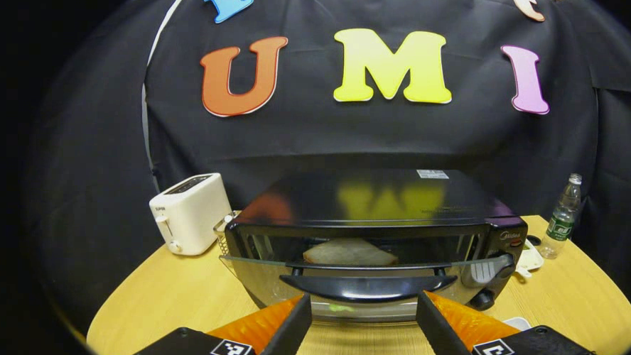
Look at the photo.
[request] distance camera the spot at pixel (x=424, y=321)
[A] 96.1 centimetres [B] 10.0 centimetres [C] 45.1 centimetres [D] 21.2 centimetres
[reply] B
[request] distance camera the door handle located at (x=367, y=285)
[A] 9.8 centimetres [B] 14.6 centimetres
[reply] B
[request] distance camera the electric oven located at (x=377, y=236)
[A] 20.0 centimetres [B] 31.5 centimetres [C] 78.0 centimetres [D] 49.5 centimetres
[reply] A
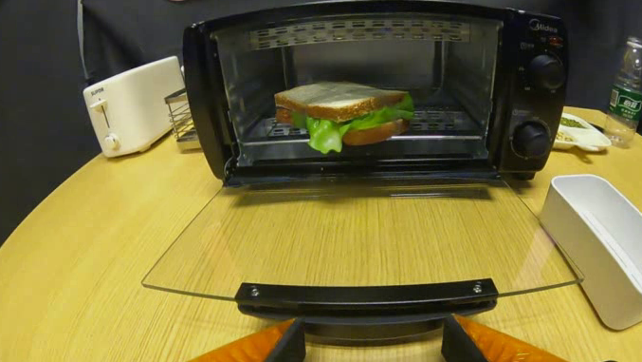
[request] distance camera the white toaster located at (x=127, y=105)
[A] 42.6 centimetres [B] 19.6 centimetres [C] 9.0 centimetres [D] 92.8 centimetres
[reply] A
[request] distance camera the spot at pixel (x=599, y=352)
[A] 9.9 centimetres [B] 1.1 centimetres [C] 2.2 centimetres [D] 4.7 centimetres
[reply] A
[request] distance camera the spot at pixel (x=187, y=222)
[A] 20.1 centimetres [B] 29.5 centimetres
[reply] B
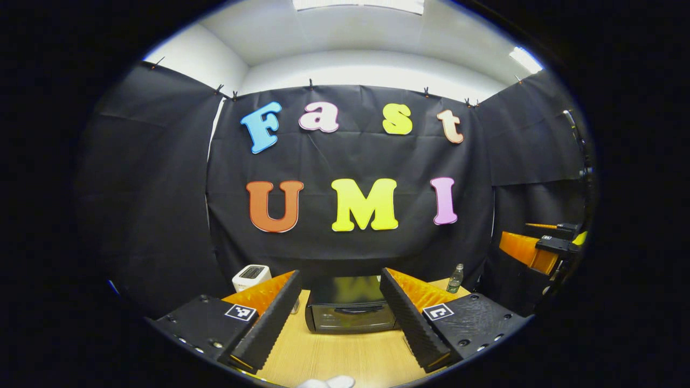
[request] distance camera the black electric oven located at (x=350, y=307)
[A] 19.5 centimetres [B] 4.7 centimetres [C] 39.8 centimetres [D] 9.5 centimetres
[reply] C
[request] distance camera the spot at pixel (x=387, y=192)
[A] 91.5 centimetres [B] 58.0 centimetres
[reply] A
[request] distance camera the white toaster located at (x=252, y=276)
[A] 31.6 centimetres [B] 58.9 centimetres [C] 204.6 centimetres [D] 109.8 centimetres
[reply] B
